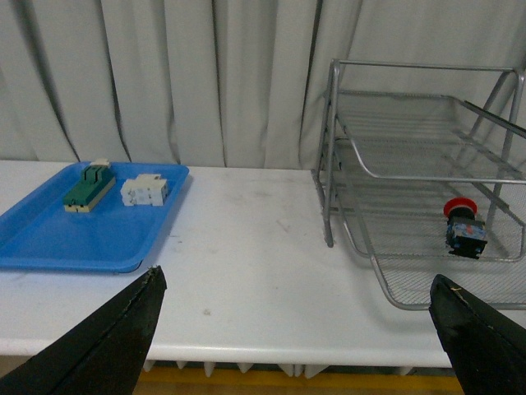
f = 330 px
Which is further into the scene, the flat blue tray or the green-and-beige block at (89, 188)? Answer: The green-and-beige block.
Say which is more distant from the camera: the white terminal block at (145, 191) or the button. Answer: The white terminal block.
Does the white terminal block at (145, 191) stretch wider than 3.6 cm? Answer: Yes.
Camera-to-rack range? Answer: 41.1 cm.
